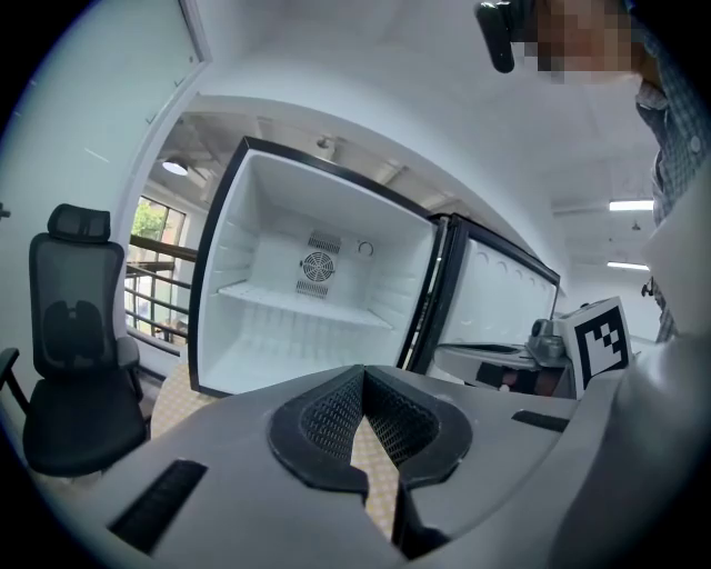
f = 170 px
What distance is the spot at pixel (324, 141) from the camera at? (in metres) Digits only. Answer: 2.002
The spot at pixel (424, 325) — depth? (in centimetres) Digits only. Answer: 29.6
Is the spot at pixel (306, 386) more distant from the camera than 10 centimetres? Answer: No
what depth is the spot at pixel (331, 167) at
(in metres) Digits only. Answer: 0.242
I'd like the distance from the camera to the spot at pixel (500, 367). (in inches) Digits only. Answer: 4.3
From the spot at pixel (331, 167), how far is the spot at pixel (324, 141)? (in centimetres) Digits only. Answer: 260.5
